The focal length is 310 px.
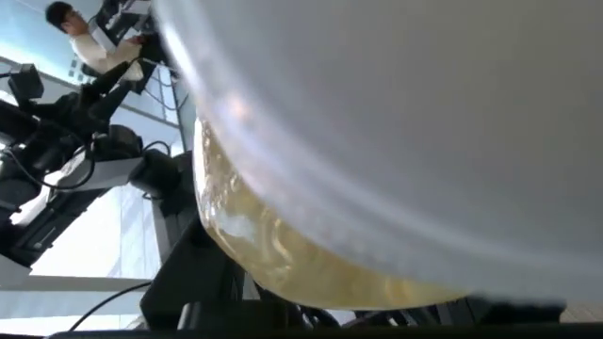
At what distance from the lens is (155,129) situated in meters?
2.832

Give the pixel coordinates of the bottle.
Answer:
(311,254)
